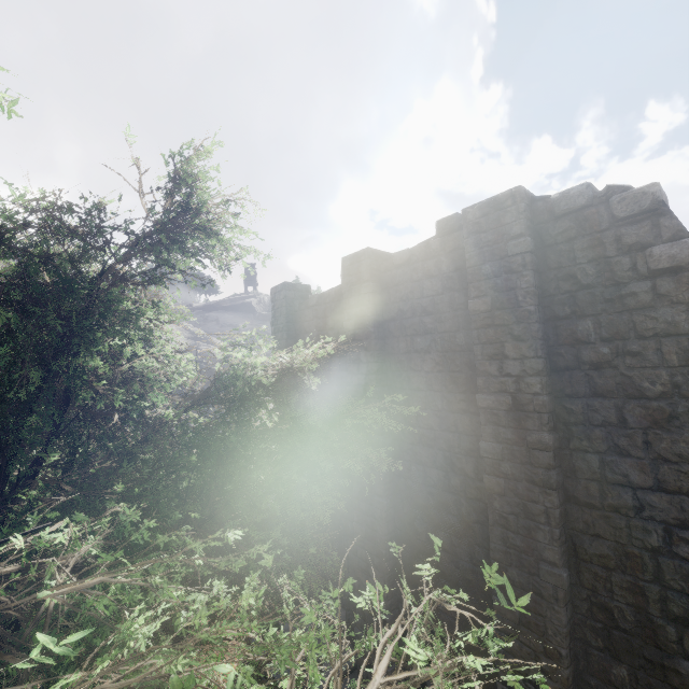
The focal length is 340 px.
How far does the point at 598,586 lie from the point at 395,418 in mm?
5106

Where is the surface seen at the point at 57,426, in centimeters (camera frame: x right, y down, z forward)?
(-328, 94, 394)

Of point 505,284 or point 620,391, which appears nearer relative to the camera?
point 620,391

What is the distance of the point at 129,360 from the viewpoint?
4.89 m

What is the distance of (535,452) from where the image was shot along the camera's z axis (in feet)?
20.7

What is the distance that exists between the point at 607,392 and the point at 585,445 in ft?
3.33

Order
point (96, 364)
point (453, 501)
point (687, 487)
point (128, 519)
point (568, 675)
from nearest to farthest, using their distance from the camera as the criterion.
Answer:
point (128, 519) → point (96, 364) → point (687, 487) → point (568, 675) → point (453, 501)

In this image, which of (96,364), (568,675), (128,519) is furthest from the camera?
(568,675)

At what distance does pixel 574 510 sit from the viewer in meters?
6.18

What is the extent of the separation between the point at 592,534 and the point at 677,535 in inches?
45.2

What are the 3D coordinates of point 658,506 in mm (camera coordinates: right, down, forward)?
(4839, 2499, 5312)

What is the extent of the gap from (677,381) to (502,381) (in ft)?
8.22

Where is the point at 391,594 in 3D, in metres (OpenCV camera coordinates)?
(1.25, 6.70, 9.23)

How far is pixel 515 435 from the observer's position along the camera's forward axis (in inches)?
260

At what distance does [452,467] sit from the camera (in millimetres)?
8102

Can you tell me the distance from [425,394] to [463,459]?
5.68ft

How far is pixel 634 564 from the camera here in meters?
5.52

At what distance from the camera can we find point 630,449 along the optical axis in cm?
559

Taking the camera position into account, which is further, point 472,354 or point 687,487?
point 472,354

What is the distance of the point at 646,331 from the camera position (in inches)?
215

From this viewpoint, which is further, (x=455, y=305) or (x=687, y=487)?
(x=455, y=305)

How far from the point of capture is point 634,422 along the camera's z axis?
555cm

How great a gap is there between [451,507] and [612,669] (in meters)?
3.43
